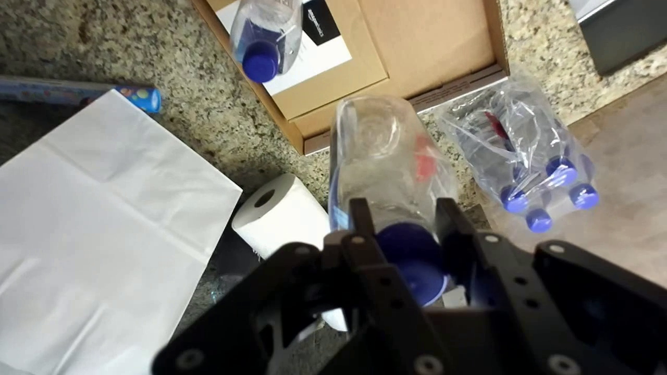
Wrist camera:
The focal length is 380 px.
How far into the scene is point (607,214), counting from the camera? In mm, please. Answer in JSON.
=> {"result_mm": 545}
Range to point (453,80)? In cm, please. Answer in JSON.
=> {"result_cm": 56.0}
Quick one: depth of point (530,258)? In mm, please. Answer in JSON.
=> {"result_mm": 124}
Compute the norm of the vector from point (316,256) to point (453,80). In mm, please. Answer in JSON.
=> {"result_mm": 509}
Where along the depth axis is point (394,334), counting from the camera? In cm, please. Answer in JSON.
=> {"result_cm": 7.7}
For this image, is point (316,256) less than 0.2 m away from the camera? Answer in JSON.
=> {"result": true}
